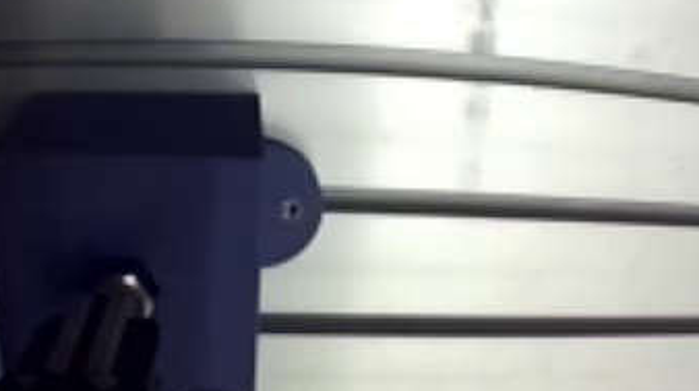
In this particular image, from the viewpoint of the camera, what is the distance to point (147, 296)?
7.77 inches

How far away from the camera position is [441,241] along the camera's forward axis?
0.29 m

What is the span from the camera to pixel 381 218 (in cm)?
28.2

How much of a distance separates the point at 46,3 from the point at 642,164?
220 mm

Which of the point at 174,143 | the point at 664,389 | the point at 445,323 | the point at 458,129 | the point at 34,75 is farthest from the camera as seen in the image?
the point at 664,389

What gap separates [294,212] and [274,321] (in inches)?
2.13

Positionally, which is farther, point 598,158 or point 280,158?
point 598,158

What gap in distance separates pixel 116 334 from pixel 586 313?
210mm

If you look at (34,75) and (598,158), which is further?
(598,158)

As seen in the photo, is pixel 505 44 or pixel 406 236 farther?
pixel 406 236

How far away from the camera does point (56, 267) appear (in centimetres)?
19.8

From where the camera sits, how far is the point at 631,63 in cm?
27.3

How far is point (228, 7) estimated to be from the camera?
24.9 centimetres

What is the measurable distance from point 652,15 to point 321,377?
0.19 meters

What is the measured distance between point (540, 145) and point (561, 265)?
50 millimetres

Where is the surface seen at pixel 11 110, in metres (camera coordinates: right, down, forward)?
(-0.114, -0.030, 0.251)

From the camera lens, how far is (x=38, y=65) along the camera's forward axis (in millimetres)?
248

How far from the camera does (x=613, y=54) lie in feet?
0.89

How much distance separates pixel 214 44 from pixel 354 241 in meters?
0.09

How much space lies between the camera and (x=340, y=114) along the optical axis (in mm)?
267

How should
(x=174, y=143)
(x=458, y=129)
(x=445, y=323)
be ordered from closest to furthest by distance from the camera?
(x=174, y=143) < (x=458, y=129) < (x=445, y=323)

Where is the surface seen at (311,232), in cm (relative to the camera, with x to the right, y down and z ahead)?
(-1.3, 1.3, 26.8)

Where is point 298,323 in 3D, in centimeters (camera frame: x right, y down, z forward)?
(-1.9, 4.9, 29.8)
